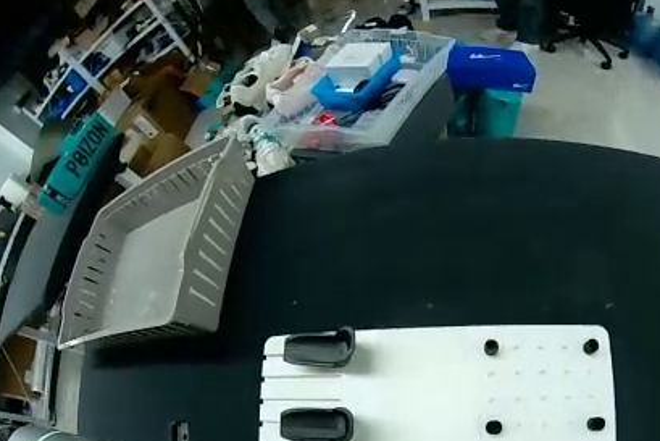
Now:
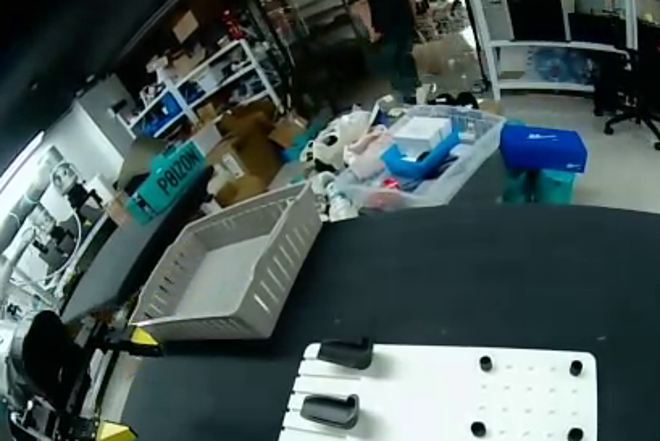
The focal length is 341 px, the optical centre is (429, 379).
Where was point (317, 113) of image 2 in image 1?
[230, 55]
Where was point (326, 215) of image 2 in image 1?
[254, 163]
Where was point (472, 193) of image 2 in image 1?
[418, 122]
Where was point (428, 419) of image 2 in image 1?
[432, 419]
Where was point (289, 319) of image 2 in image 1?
[236, 302]
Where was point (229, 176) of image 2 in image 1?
[143, 138]
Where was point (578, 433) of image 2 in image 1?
[599, 422]
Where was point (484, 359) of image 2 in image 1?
[490, 343]
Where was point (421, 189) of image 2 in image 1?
[364, 123]
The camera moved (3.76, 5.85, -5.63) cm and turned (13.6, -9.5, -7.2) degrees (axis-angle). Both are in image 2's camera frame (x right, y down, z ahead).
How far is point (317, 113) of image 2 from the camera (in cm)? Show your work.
Same point in image 1: (230, 55)
Lens distortion: too large to triangulate
Estimated depth ≈ 249.7 cm
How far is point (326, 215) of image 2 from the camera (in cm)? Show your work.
Same point in image 1: (254, 163)
Lens distortion: too large to triangulate
Estimated depth ≈ 80.9 cm
